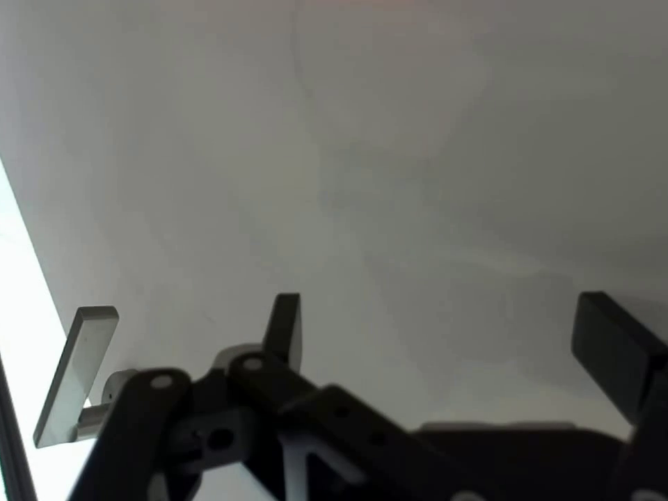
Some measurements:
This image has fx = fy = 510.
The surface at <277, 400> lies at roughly 4.0 in from the camera.
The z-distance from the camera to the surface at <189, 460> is 4.4 in.
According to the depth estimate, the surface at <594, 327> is 5.8 in from the camera.
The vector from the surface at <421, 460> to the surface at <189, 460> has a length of 2.3 in.
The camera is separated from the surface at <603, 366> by 5.5 in.
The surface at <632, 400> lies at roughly 5.0 in from the camera.
